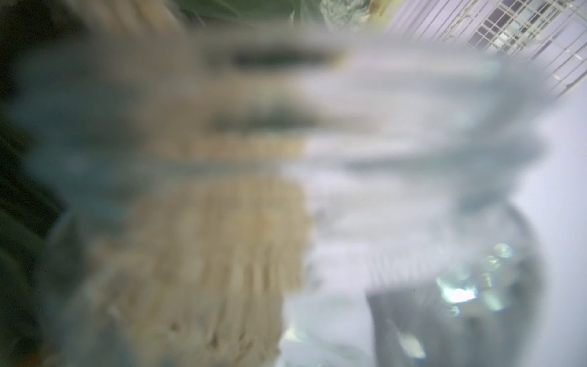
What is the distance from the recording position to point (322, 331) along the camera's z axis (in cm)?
9.7

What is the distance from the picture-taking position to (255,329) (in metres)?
0.086

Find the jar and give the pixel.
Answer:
(396, 158)

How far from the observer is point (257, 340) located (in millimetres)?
84

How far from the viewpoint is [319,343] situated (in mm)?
62

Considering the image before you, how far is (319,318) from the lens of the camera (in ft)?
0.331

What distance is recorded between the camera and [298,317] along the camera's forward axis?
96 mm

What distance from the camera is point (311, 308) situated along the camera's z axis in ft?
0.322
